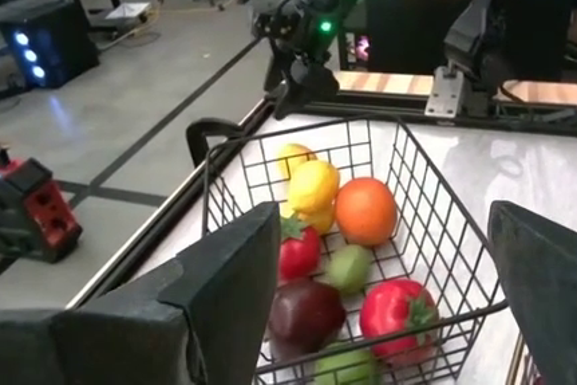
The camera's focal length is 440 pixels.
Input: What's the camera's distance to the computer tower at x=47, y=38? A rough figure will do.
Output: Around 3.01 meters.
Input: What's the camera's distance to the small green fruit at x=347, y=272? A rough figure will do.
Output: Around 0.43 meters.
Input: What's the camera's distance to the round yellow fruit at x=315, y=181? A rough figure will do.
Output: Around 0.48 meters.
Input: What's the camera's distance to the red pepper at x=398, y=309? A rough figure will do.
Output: Around 0.36 meters.
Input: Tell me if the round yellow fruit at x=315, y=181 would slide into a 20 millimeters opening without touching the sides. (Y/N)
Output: N.
